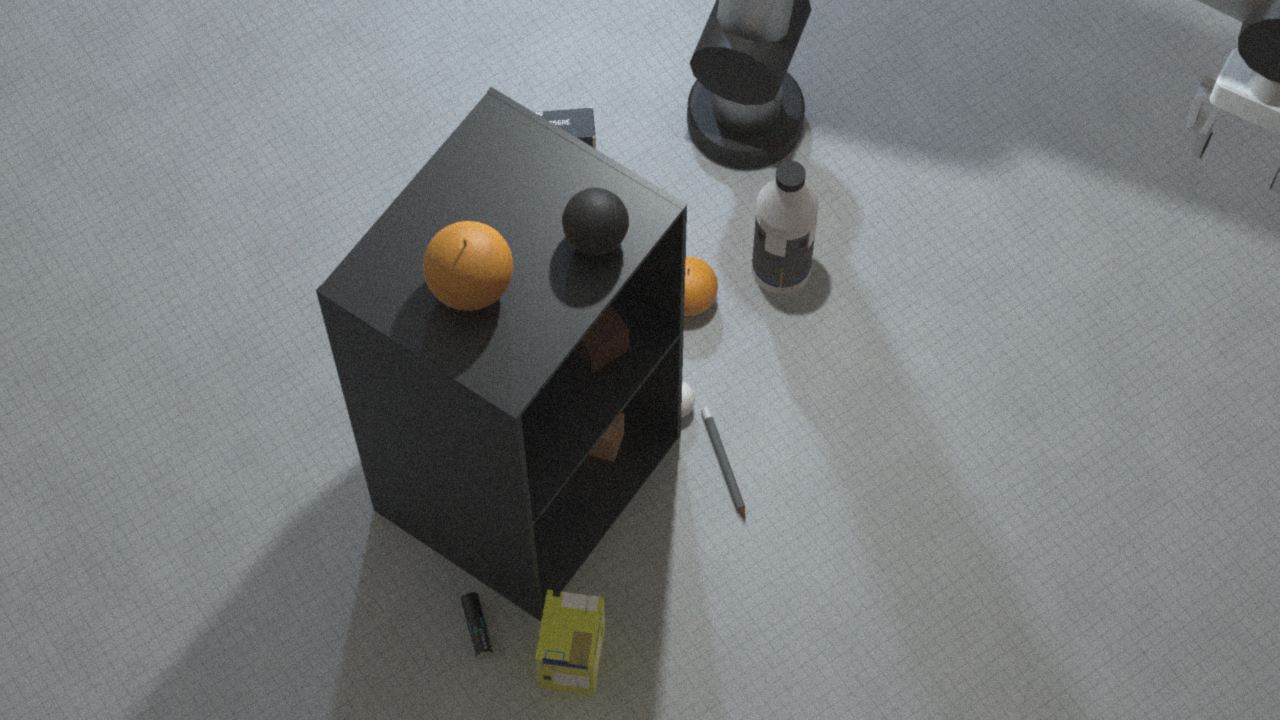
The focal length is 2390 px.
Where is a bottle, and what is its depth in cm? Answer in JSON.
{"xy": [785, 231], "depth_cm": 243.8}
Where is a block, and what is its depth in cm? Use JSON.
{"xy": [604, 341], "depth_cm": 221.6}
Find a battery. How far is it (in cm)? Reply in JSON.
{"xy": [476, 625], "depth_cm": 237.3}
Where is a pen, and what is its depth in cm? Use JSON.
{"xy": [723, 460], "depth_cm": 246.2}
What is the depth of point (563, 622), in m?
2.30
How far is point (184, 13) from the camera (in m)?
2.73
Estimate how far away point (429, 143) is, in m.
2.65
